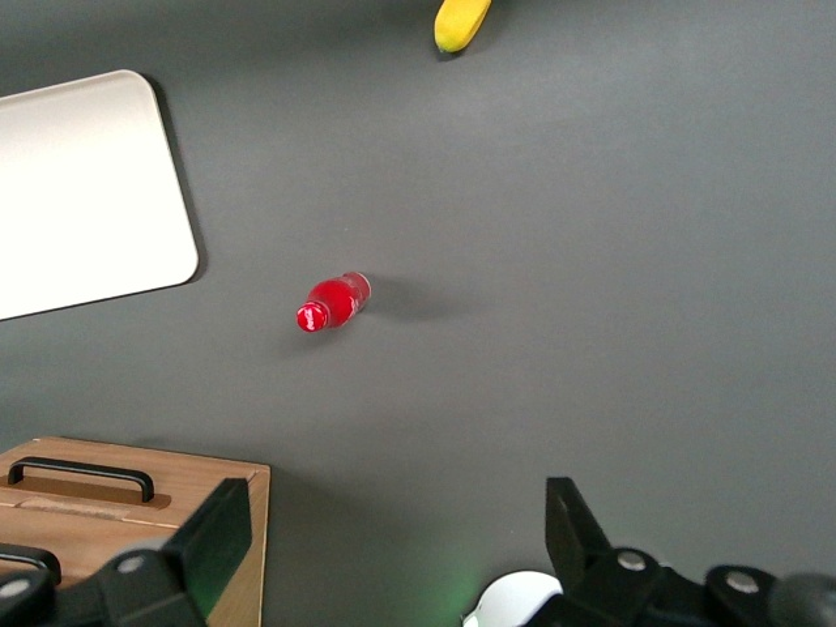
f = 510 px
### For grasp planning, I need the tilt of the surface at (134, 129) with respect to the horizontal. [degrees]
1

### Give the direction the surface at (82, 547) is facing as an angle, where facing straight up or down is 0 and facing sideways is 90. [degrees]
88

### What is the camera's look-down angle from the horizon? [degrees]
80

